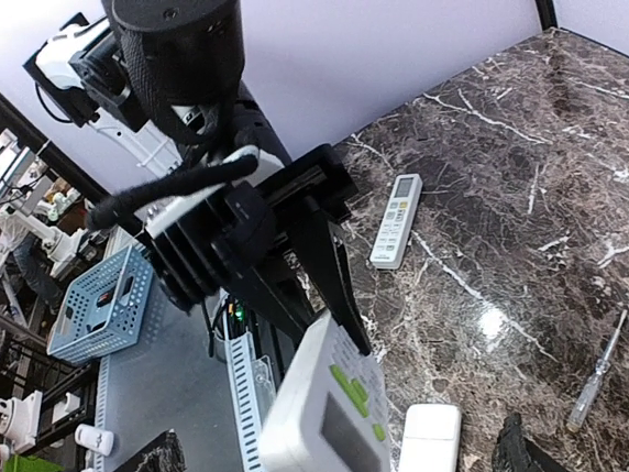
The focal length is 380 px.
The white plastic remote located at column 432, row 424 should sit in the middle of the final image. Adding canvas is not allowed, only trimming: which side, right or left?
Left.
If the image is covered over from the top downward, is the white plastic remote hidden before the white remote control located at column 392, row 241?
No.
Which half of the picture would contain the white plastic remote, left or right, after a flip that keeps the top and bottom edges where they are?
Left.
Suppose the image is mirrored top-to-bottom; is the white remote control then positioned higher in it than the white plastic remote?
No.
